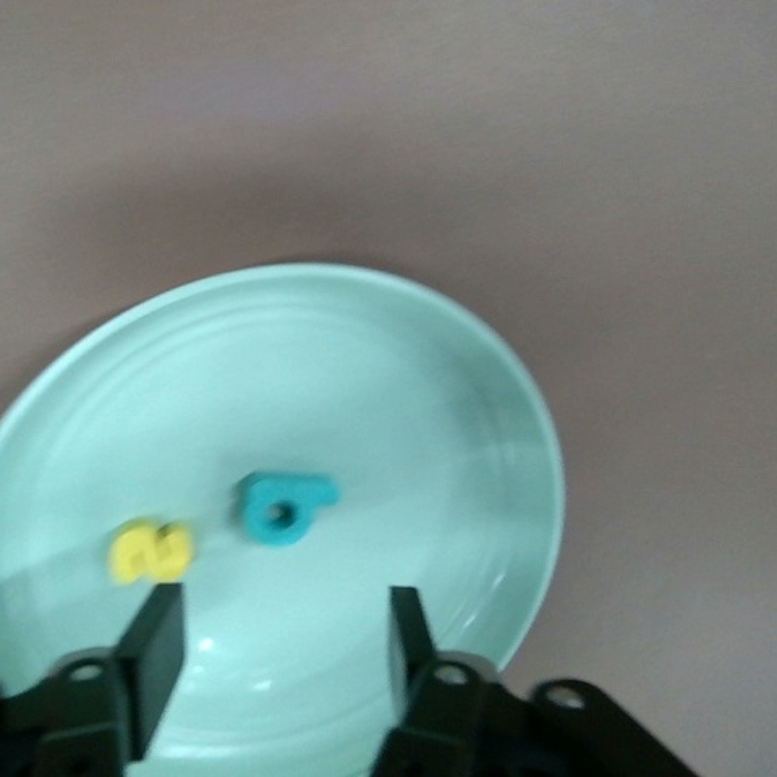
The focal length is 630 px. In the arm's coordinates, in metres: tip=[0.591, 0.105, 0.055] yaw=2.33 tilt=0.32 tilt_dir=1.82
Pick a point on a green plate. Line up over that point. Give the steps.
Green plate: at (489, 407)
Spot straight below the gripper: (255, 531)
Error right in the image ≈ 0.083 m
Error up in the image ≈ 0.037 m
Image right, in the arm's axes = (cos(yaw), sin(yaw)) = (cos(2.33), sin(2.33)) = (-0.688, 0.725)
Image up, in the arm's axes = (-sin(yaw), cos(yaw)) = (-0.725, -0.688)
Move = error right × image right + error up × image up = 0.083 × (-0.688, 0.725) + 0.037 × (-0.725, -0.688) = (-0.084, 0.035) m
Goal = tip + move = (0.591, 0.105) + (-0.084, 0.035) = (0.507, 0.140) m
Length of the move = √((-0.084)² + 0.035²) = 0.091 m
Lined up before the move (within 0.02 m)? 0.091 ≥ 0.02, so no
